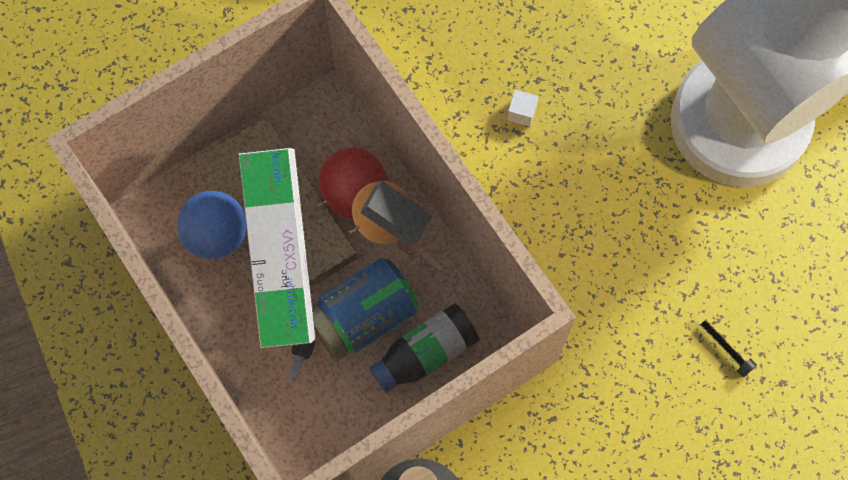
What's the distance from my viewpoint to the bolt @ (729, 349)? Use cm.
About 128 cm.

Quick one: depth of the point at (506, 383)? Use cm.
About 121 cm.

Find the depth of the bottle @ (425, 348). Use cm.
About 124 cm.

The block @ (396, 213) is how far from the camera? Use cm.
About 120 cm.

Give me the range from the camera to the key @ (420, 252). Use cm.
About 132 cm.

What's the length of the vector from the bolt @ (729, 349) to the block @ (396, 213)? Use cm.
About 36 cm.

